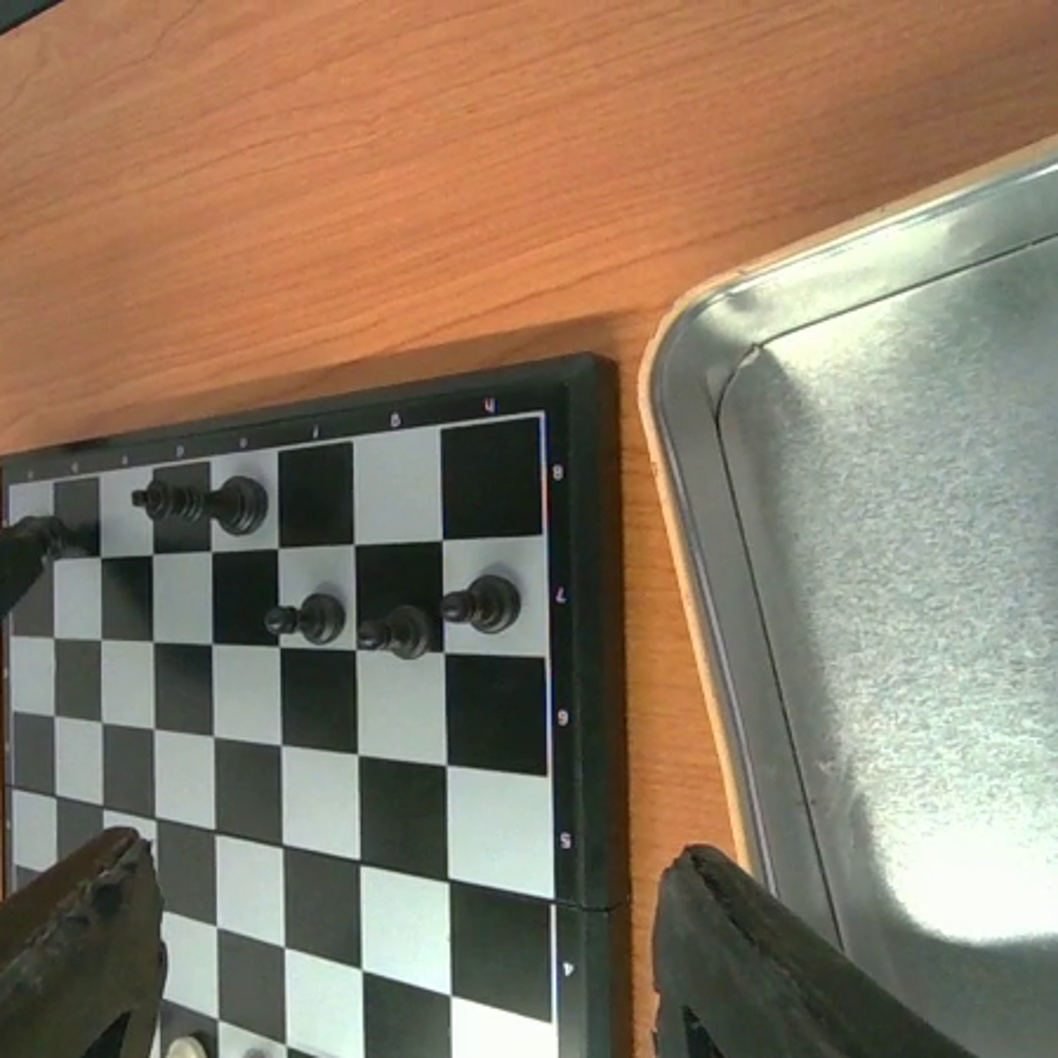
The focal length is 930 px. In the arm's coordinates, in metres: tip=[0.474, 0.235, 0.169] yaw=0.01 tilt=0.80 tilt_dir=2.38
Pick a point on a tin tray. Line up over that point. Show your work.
Tin tray: pixel (924, 587)
Going straight down, the gripper lands at: (740, 744)
Offset right in the picture ~ 0.026 m
Offset up in the picture ~ 0.030 m
Picture right, in the arm's axes = (cos(yaw), sin(yaw)) = (cos(0.01), sin(0.01)) = (1.000, 0.010)
Picture up, in the arm's axes = (-sin(yaw), cos(yaw)) = (-0.010, 1.000)
Move = offset right * picture right + offset up * picture up = 0.026 * (1.000, 0.010) + 0.030 * (-0.010, 1.000) = (0.026, 0.030) m
Target = tip + move = (0.474, 0.235) + (0.026, 0.030) = (0.500, 0.265) m
Distance to move = sqrt(0.026**2 + 0.030**2) = 0.040 m
Lined up before the move (within 0.02 m)? 0.040 >= 0.02, so no
